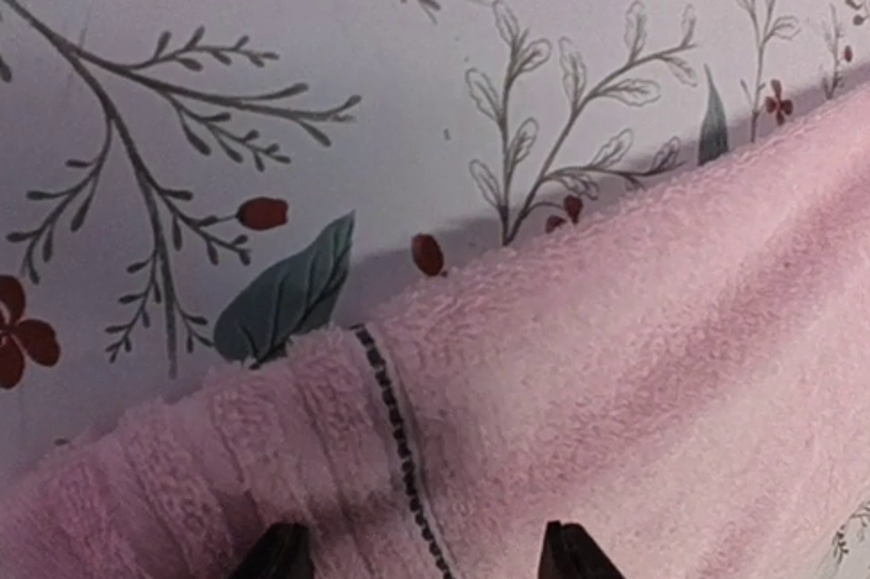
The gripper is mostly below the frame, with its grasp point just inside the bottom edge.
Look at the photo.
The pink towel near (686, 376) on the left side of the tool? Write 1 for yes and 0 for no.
0
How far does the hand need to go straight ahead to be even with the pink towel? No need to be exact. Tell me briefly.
That'd be 4 cm.
